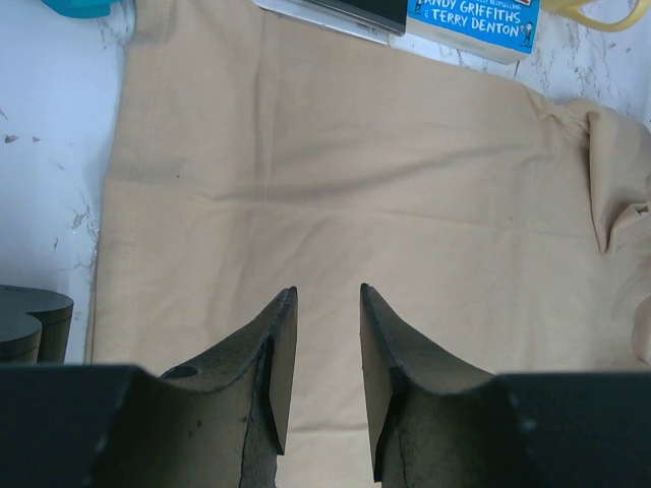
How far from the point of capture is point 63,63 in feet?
0.90

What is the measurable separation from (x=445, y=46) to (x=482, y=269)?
21.8 centimetres

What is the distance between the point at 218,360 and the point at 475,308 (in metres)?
0.37

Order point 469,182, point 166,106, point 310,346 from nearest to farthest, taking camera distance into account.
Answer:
point 166,106, point 310,346, point 469,182

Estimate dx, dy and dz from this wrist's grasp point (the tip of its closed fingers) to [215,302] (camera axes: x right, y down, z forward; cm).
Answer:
(-9.2, 2.7, 17.2)

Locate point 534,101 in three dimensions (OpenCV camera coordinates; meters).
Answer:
(0.209, -0.149, 0.406)

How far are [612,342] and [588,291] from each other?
2.97 inches

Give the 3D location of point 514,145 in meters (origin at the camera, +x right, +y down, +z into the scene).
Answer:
(0.185, -0.101, 0.402)

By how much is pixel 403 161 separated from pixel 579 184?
0.719 ft

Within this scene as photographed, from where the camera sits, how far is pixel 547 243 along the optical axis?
1.400 feet

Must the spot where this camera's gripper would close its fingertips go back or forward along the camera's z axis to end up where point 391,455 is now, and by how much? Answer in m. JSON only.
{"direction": "back", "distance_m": 0.070}

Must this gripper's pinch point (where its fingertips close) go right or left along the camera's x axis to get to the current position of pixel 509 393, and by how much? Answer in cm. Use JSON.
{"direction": "right", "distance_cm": 1.7}

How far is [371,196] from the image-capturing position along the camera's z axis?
0.36 meters

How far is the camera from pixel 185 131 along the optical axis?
303 millimetres

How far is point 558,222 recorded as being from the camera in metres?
0.43

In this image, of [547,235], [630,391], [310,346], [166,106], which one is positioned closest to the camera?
[630,391]

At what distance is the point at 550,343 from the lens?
439 millimetres

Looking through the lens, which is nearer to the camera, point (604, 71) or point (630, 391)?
point (630, 391)

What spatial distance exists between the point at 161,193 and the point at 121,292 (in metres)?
0.08

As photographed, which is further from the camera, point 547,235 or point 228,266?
point 547,235

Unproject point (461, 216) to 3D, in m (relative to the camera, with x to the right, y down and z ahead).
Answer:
(0.127, -0.029, 0.389)

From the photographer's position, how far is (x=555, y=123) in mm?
417

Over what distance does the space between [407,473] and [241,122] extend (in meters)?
0.29

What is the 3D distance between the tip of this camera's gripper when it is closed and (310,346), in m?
0.21

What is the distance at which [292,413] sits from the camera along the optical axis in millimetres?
349

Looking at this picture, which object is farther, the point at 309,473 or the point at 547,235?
the point at 547,235

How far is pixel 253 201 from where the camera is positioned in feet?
1.06
